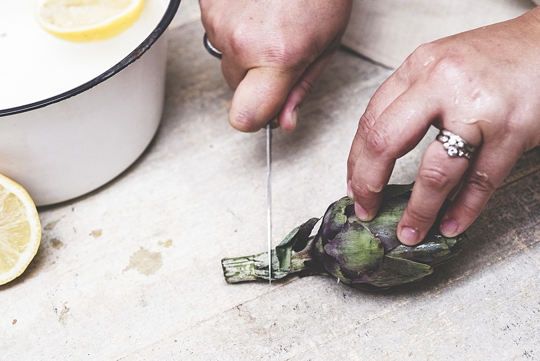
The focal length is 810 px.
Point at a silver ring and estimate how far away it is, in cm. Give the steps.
Pixel: (455, 144)
Endpoints: (438, 133), (472, 155)
Apparent size = √((472 - 438)² + (155 - 133)²) = 40 px
Real size ≈ 2.0 cm
Distance = focal length × real size / apparent size = 810 × 2.0 / 40 = 40.5 cm
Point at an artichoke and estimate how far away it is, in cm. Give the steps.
Pixel: (353, 249)
Endpoints: (221, 262), (465, 236)
Apparent size = √((465 - 221)² + (262 - 236)²) = 245 px
Real size ≈ 13.4 cm
Distance = focal length × real size / apparent size = 810 × 13.4 / 245 = 44.3 cm
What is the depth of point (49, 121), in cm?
45.8
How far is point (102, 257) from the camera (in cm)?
50.7
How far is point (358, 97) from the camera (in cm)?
58.1
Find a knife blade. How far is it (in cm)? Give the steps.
Pixel: (269, 128)
Endpoints: (269, 284), (272, 119)
Apparent size = √((272 - 269)² + (284 - 119)²) = 165 px
Real size ≈ 10.7 cm
Distance = focal length × real size / apparent size = 810 × 10.7 / 165 = 52.5 cm
